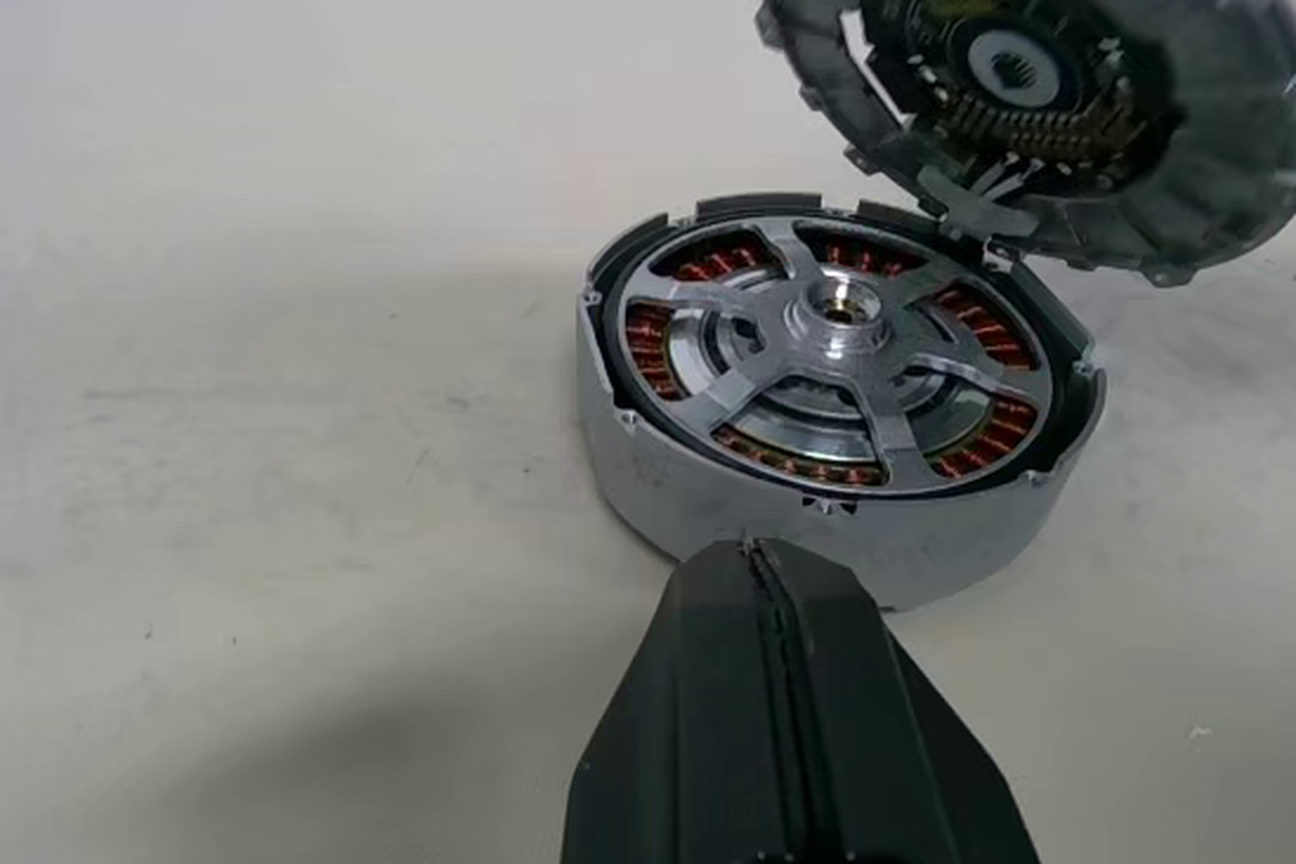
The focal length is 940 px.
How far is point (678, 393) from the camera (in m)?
0.157
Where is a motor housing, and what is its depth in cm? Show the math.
Position in the image: (664, 468)
Endpoints: (580, 333), (1079, 455)
Span in the image = √((1079 − 580)² + (455 − 333)²) = 514 px
Physical span ≈ 8.5 cm
Depth = focal length × physical span ÷ span in the image = 940 × 8.5 ÷ 514 = 15.5 cm
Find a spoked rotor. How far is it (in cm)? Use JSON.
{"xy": [834, 324], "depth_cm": 16.7}
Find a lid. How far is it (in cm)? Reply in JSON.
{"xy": [1200, 97], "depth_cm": 12.2}
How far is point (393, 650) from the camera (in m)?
0.143
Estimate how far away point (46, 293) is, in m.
0.200
